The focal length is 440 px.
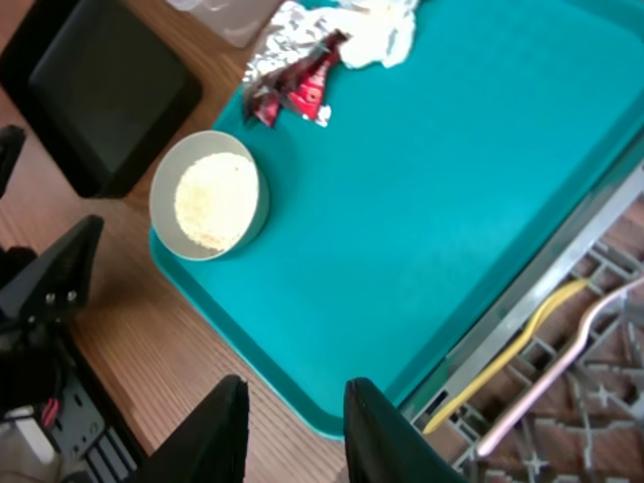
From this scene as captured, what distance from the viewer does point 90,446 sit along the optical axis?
44.7 cm

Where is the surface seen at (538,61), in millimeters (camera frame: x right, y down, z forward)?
(171, -143, 353)

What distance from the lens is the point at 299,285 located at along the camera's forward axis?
40.4 centimetres

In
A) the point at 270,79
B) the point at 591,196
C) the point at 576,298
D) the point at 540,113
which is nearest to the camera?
the point at 591,196

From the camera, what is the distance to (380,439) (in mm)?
65

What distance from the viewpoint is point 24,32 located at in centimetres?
51.8

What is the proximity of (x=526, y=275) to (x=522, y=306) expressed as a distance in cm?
6.4

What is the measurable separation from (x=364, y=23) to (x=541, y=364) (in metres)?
0.30

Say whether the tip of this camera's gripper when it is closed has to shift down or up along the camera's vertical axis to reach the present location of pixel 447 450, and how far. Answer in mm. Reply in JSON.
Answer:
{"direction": "down", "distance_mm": 126}

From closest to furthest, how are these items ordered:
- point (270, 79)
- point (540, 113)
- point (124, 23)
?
point (540, 113) → point (270, 79) → point (124, 23)

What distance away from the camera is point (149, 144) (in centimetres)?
44.8

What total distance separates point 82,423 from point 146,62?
16.06 inches

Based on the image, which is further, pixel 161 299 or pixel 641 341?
pixel 161 299

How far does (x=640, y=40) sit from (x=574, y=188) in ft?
0.38

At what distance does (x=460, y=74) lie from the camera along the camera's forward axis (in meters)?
0.37

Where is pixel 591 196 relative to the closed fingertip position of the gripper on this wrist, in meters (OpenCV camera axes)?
(0.186, -0.064, 0.207)

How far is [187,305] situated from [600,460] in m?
0.37

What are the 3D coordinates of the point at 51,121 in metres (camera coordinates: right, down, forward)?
(-0.347, -0.154, 0.532)

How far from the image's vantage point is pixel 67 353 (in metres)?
0.47

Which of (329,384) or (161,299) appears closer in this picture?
(329,384)

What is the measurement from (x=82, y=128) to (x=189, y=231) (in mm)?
224

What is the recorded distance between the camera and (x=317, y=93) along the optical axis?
39.6 centimetres

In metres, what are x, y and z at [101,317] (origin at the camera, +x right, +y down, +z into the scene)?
(-0.256, 0.088, 0.487)

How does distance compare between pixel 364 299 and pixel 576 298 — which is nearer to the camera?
pixel 576 298

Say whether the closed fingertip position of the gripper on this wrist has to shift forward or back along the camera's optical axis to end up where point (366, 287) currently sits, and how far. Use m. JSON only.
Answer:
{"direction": "forward", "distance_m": 0.288}

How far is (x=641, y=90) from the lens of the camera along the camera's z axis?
32.7 cm

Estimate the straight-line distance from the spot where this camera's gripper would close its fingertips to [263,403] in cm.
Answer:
34.1
